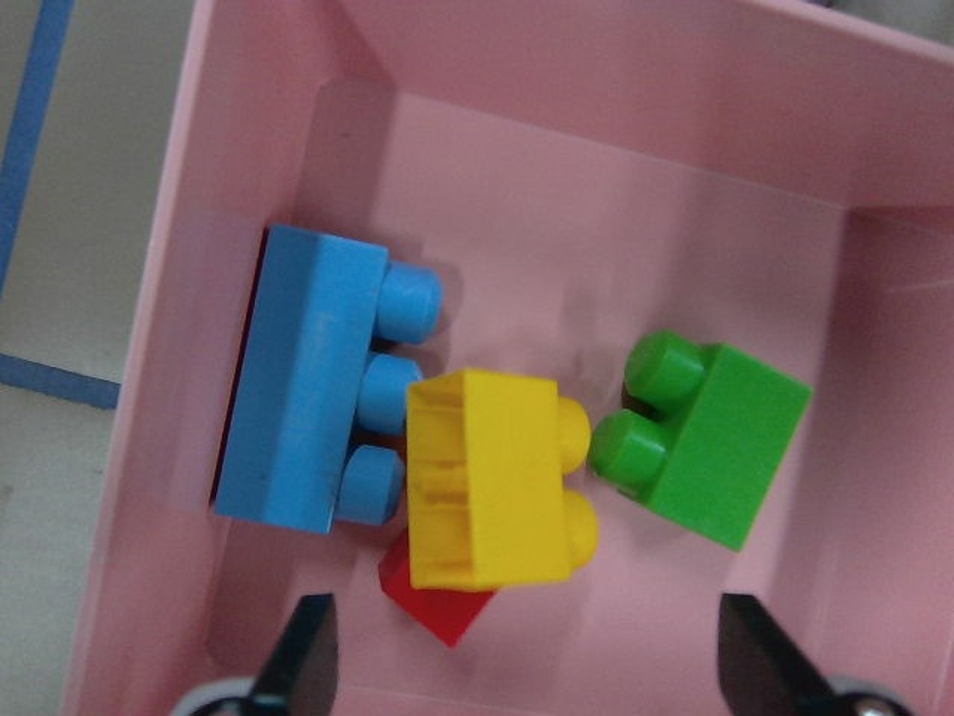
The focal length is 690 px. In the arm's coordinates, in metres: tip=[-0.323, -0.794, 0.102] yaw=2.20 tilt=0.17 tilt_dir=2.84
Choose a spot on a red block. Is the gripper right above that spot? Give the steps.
Red block: at (440, 604)
Where the gripper would land: (520, 583)
Gap right in the picture ≈ -0.017 m
Gap up in the picture ≈ -0.025 m
Picture right, in the arm's axes = (cos(yaw), sin(yaw)) = (cos(2.20), sin(2.20)) = (-0.589, 0.808)
Picture up, in the arm's axes = (-sin(yaw), cos(yaw)) = (-0.808, -0.589)
Move = gap right * picture right + gap up * picture up = -0.017 * (-0.589, 0.808) + (-0.025) * (-0.808, -0.589) = (0.030, 0.001) m
New position = tip + move = (-0.323, -0.794) + (0.030, 0.001) = (-0.293, -0.793) m
Length of the move = sqrt(0.030^2 + 0.001^2) = 0.030 m
Lined up (within 0.02 m)? 0.030 >= 0.02, so no
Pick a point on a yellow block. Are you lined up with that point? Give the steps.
Yellow block: at (492, 478)
Where the gripper would land: (520, 583)
Gap right in the picture ≈ -0.006 m
Gap up in the picture ≈ 0.026 m
Picture right, in the arm's axes = (cos(yaw), sin(yaw)) = (cos(2.20), sin(2.20)) = (-0.589, 0.808)
Picture up, in the arm's axes = (-sin(yaw), cos(yaw)) = (-0.808, -0.589)
Move = gap right * picture right + gap up * picture up = -0.006 * (-0.589, 0.808) + 0.026 * (-0.808, -0.589) = (-0.017, -0.020) m
New position = tip + move = (-0.323, -0.794) + (-0.017, -0.020) = (-0.340, -0.814) m
Length of the move = sqrt((-0.017)^2 + (-0.020)^2) = 0.026 m
Lined up (within 0.02 m)? 0.026 >= 0.02, so no
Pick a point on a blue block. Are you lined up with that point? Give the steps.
Blue block: at (315, 394)
Where the gripper would land: (520, 583)
Gap right in the picture ≈ -0.056 m
Gap up in the picture ≈ 0.047 m
Picture right, in the arm's axes = (cos(yaw), sin(yaw)) = (cos(2.20), sin(2.20)) = (-0.589, 0.808)
Picture up, in the arm's axes = (-sin(yaw), cos(yaw)) = (-0.808, -0.589)
Move = gap right * picture right + gap up * picture up = -0.056 * (-0.589, 0.808) + 0.047 * (-0.808, -0.589) = (-0.005, -0.073) m
New position = tip + move = (-0.323, -0.794) + (-0.005, -0.073) = (-0.328, -0.867) m
Length of the move = sqrt((-0.005)^2 + (-0.073)^2) = 0.073 m
Lined up (within 0.02 m)? 0.073 >= 0.02, so no
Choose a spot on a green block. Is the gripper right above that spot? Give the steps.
Green block: at (716, 439)
Where the gripper would land: (520, 583)
Gap right in the picture ≈ 0.079 m
Gap up in the picture ≈ 0.028 m
Picture right, in the arm's axes = (cos(yaw), sin(yaw)) = (cos(2.20), sin(2.20)) = (-0.589, 0.808)
Picture up, in the arm's axes = (-sin(yaw), cos(yaw)) = (-0.808, -0.589)
Move = gap right * picture right + gap up * picture up = 0.079 * (-0.589, 0.808) + 0.028 * (-0.808, -0.589) = (-0.069, 0.047) m
New position = tip + move = (-0.323, -0.794) + (-0.069, 0.047) = (-0.392, -0.747) m
Length of the move = sqrt((-0.069)^2 + 0.047^2) = 0.083 m
Lined up (within 0.02 m)? 0.083 >= 0.02, so no
